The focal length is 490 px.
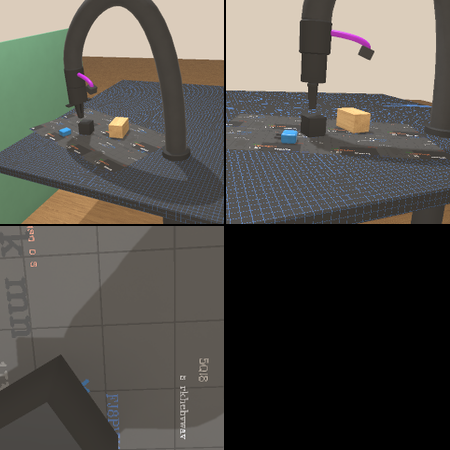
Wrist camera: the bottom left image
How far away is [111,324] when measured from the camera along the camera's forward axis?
20.1 centimetres

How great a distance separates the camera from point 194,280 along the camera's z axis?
19.5 centimetres

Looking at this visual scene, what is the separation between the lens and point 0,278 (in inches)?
7.68

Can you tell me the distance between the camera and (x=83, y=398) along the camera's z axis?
0.200m
